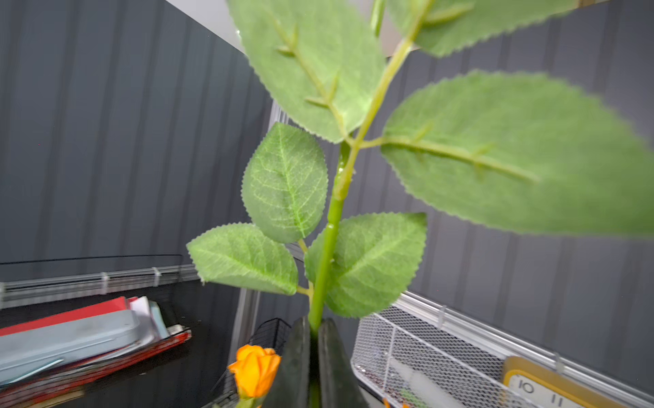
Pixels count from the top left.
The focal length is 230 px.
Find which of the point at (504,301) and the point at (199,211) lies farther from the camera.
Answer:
the point at (199,211)
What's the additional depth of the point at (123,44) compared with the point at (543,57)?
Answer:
8.3 cm
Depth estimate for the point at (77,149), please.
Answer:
41.3 cm
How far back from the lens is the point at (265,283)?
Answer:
8.8 cm
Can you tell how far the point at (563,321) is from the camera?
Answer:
31.8 cm
